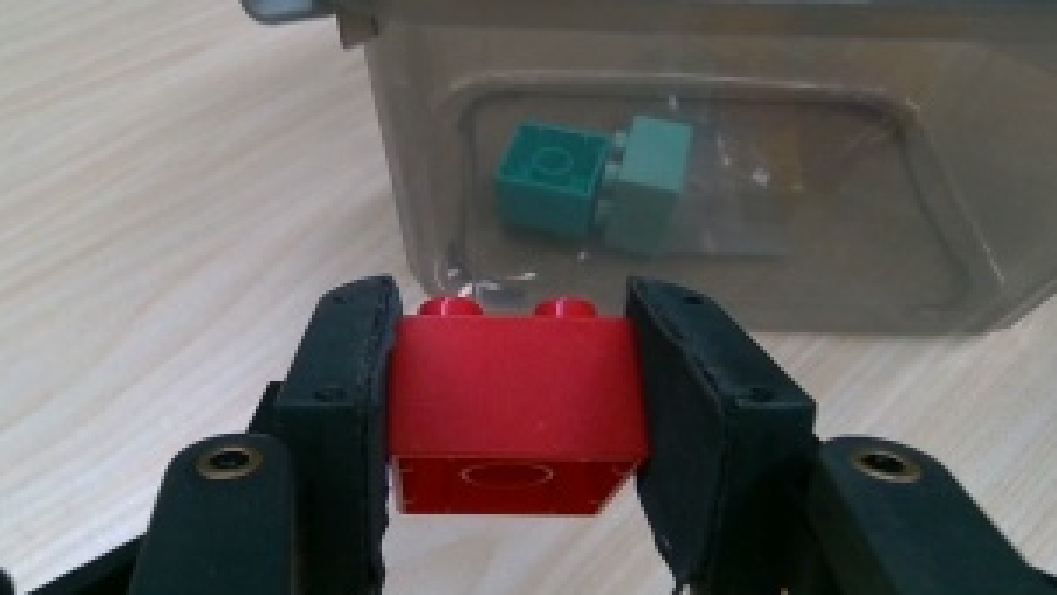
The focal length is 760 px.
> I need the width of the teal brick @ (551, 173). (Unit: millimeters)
25 millimeters
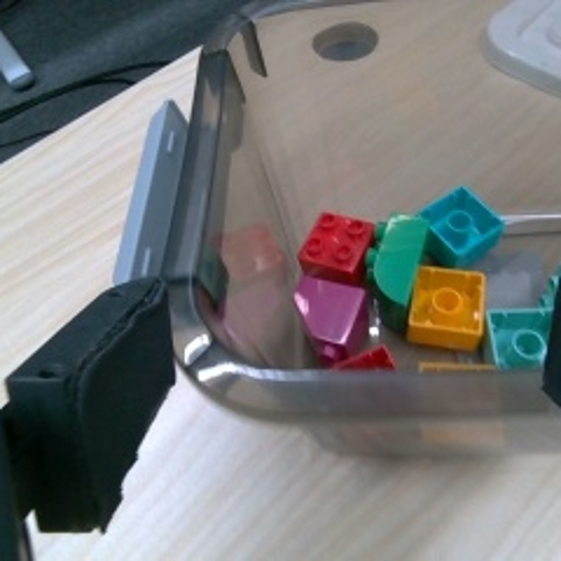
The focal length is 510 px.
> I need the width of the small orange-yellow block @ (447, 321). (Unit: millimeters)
31 millimeters
